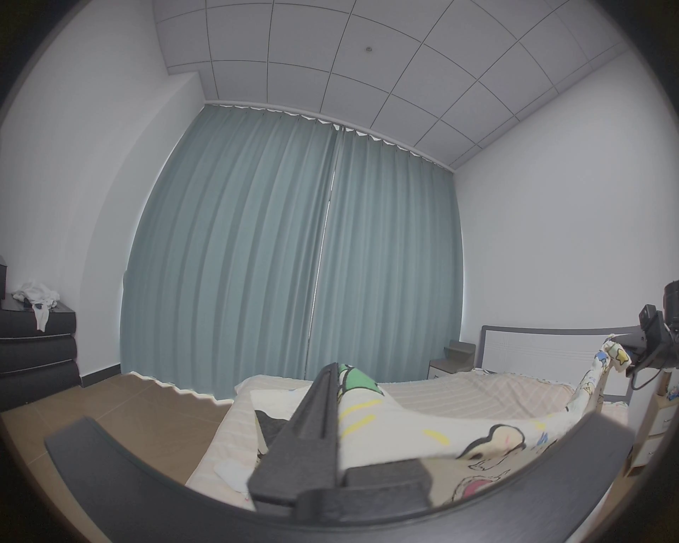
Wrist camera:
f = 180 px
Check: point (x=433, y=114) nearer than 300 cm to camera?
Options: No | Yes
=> Yes
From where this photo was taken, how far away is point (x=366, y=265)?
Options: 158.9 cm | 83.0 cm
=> 158.9 cm
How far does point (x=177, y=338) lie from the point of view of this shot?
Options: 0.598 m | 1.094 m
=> 1.094 m
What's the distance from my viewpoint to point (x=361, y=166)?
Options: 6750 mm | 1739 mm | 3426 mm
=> 1739 mm
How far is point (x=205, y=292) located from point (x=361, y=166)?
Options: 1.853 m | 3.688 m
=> 1.853 m
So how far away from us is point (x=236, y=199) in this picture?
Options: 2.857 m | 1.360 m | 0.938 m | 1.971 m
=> 1.360 m
